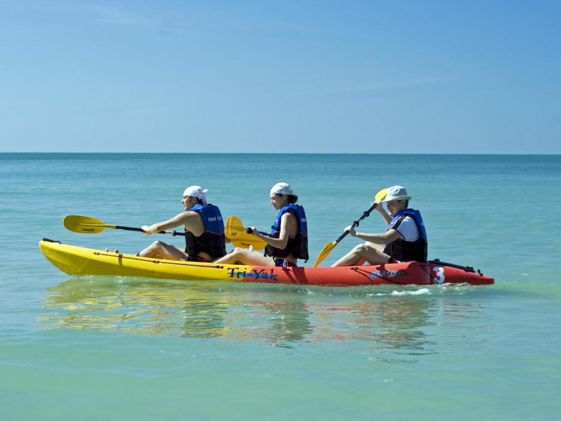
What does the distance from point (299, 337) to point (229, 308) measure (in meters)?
1.56

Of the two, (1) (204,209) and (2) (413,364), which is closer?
(2) (413,364)

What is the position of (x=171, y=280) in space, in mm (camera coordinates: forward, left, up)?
(9358, 1460, -934)

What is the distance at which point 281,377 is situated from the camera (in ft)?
17.3

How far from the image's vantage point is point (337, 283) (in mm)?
8624

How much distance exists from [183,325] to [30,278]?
12.8ft

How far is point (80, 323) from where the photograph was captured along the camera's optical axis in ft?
22.8

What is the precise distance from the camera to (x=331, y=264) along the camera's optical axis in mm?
11442

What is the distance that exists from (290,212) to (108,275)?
2894mm

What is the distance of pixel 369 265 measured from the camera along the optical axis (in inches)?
343

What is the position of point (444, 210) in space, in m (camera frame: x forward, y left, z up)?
(22.38, -5.26, 0.01)

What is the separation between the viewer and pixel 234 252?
358 inches

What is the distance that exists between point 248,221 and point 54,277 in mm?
8362

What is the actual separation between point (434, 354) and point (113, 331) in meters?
2.97

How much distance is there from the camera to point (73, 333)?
6.51 metres

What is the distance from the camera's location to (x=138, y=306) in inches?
312

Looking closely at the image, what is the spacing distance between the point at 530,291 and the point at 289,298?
3.10 meters

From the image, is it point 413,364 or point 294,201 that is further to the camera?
point 294,201

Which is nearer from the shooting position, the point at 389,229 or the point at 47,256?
the point at 389,229

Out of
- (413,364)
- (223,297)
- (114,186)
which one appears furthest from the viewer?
(114,186)

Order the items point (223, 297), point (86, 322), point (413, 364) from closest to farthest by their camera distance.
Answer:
1. point (413, 364)
2. point (86, 322)
3. point (223, 297)

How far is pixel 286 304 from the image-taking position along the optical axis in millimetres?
7976

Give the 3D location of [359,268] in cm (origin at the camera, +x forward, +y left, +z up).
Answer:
(860, -97, -71)
